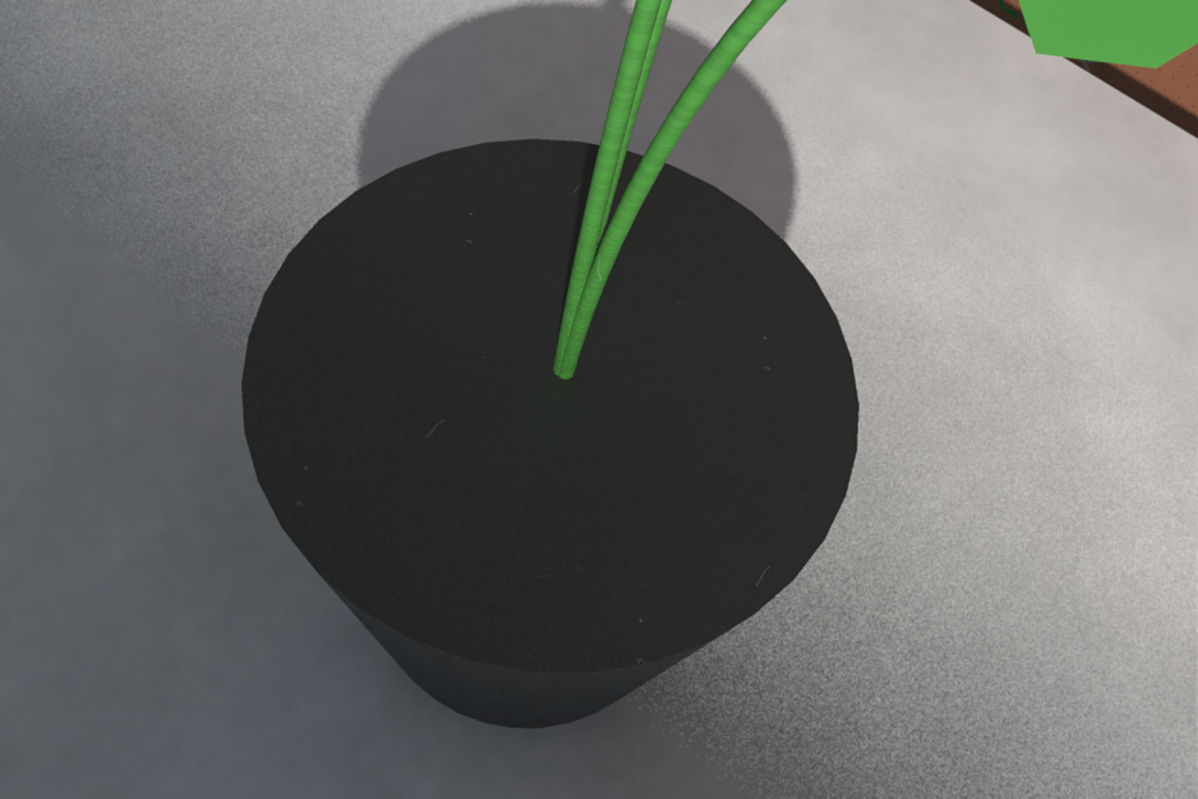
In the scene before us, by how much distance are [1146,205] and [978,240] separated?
0.08 metres

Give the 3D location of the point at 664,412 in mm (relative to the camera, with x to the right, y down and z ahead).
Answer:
(15, 3, 271)

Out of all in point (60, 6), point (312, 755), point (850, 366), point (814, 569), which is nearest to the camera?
point (850, 366)

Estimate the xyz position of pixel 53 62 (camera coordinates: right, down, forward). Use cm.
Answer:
(-22.0, -13.6, 47.2)

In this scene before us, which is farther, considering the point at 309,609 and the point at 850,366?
the point at 309,609

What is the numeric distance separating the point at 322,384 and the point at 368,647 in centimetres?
13.1

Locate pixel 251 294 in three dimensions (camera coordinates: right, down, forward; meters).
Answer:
(-0.127, -0.039, 0.427)

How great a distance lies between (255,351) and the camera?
26.7cm

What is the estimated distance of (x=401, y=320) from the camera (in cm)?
27.6

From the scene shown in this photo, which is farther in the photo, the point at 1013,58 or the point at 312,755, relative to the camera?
the point at 1013,58

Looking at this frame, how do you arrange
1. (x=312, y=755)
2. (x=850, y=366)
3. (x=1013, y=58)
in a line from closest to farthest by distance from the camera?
(x=850, y=366), (x=312, y=755), (x=1013, y=58)

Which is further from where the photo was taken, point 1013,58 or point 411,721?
point 1013,58

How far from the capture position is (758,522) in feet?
0.85

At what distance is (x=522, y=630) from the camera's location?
24.1 centimetres

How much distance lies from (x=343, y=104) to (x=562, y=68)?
9.5 centimetres

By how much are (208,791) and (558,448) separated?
166mm

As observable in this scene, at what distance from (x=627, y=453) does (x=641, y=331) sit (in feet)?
0.11

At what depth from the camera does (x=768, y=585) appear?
25.2cm

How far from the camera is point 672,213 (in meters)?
0.30

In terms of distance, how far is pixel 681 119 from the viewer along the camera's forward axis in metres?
0.20

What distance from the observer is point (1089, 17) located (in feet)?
0.46

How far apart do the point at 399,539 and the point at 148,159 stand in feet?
0.90

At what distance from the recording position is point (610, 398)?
0.27 meters
